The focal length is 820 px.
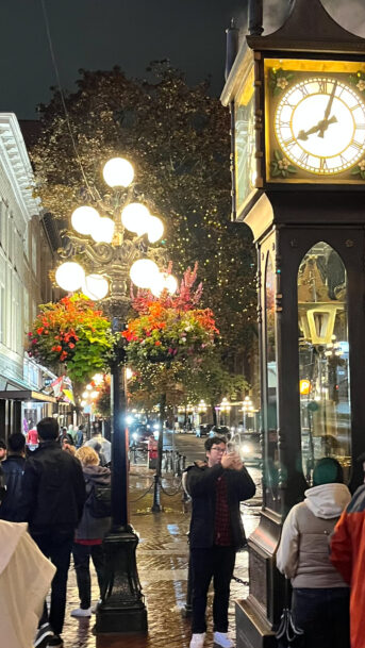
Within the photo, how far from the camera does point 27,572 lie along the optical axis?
339 cm

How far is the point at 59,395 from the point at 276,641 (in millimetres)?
27456

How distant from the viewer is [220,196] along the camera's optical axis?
2272 centimetres

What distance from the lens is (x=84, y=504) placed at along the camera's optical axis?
8583 millimetres

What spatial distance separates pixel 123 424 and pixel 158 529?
7708mm

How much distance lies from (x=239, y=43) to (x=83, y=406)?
5139 cm

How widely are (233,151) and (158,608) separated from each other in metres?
5.12

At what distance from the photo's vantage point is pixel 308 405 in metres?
5.70

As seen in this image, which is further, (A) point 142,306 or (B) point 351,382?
(A) point 142,306

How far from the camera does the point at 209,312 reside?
10.4 m

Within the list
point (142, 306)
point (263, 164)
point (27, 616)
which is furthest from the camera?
point (142, 306)

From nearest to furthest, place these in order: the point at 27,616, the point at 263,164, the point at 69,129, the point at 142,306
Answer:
the point at 27,616, the point at 263,164, the point at 142,306, the point at 69,129

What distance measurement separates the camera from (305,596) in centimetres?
467

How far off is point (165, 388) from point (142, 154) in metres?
6.52

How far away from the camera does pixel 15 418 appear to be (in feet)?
104

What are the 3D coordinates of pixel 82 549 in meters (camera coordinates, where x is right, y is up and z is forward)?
(-1.10, -2.48, 8.95)

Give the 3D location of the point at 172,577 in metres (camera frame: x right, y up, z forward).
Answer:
(-0.13, -3.37, 10.82)

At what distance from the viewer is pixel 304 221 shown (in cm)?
547

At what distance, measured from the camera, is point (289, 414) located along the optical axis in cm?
532

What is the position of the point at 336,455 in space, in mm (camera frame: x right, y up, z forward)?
(1065, -911, 5607)

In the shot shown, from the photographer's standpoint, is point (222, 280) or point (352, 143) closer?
point (352, 143)

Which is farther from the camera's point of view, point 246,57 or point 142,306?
point 142,306

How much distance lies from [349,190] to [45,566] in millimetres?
3239
